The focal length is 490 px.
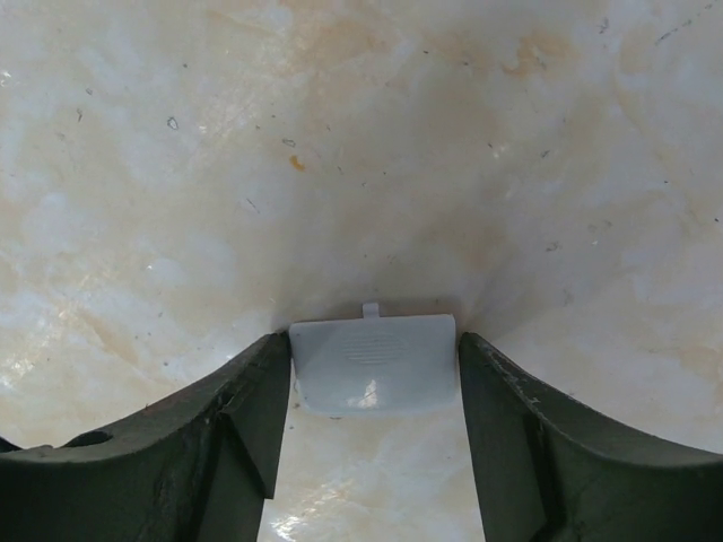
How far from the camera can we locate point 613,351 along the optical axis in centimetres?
14.9

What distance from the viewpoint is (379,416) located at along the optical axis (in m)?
0.159

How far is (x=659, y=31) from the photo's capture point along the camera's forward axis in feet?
0.353

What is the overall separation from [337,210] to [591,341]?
0.088 metres

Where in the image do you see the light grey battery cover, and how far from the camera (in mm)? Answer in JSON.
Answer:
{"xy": [373, 364], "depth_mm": 147}

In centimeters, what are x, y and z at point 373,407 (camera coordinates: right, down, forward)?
(0.4, 4.3, 15.3)

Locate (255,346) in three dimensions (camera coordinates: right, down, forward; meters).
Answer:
(-0.027, 0.019, 0.127)

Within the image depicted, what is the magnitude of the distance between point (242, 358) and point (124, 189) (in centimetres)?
5.7

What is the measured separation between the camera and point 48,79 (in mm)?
119

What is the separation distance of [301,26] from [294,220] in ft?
0.156

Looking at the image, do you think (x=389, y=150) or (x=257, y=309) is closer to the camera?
(x=389, y=150)

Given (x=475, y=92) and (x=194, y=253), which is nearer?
(x=475, y=92)

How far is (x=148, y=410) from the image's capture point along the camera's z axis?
0.291 feet

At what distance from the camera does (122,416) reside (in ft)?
0.554

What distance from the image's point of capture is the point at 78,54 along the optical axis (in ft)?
0.380

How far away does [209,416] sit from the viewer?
0.084 m

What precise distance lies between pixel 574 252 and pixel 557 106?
0.041m

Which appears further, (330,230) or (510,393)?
(330,230)
